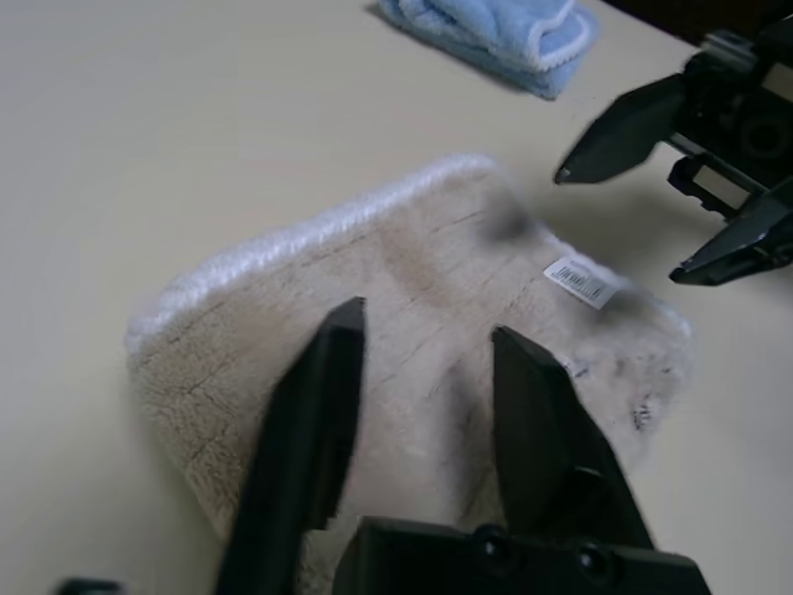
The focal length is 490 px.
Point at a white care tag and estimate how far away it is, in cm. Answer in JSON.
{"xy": [568, 273], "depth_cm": 21.4}
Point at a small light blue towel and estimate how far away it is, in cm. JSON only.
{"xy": [529, 42], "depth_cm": 31.3}
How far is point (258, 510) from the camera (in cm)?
7.2
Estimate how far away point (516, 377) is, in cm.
11.6
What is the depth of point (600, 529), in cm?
8.7
